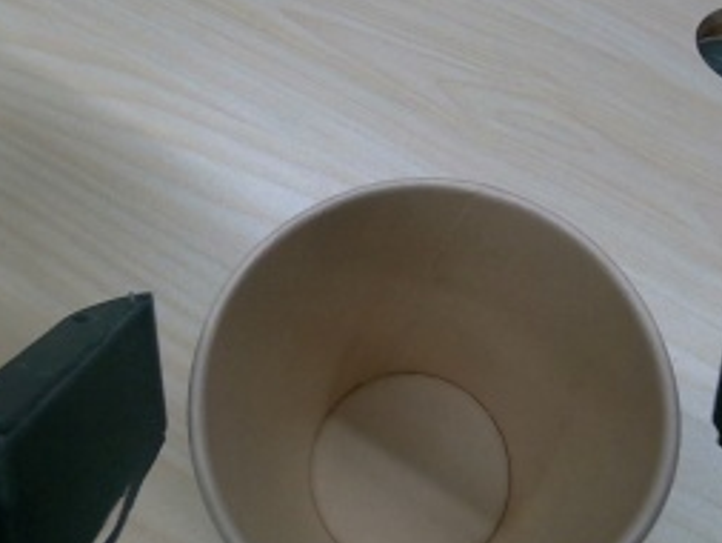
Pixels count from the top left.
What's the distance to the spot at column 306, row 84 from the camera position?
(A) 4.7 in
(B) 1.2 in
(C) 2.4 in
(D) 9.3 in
(D)
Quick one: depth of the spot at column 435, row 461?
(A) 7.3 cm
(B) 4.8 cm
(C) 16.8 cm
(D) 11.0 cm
(C)
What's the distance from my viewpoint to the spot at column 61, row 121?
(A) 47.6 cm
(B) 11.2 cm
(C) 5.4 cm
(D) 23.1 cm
(D)
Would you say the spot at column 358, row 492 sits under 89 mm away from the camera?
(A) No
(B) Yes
(A)
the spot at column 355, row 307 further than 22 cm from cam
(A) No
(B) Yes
(A)
